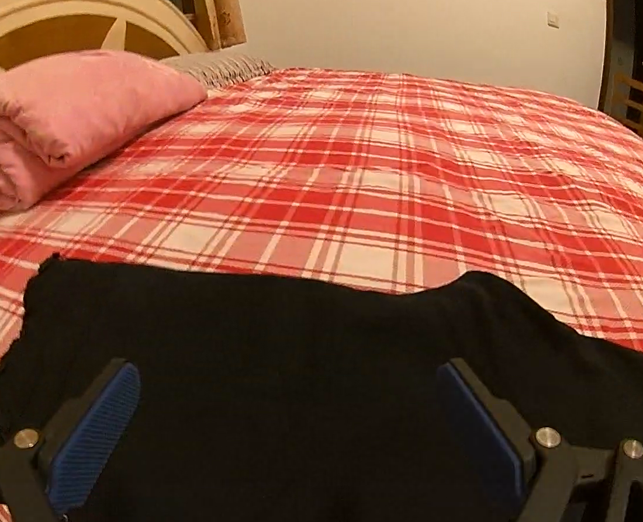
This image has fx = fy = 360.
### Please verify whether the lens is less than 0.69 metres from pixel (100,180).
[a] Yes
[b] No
a

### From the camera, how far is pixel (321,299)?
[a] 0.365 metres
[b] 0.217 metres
b

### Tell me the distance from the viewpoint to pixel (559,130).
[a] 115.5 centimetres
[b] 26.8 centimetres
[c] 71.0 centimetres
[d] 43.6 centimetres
c

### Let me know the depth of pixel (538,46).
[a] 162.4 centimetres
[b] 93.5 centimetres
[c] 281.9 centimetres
a

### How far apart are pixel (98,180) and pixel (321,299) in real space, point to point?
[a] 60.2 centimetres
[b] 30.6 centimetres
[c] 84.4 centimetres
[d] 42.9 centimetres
d

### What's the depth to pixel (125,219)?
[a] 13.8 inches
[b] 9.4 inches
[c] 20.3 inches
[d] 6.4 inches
a

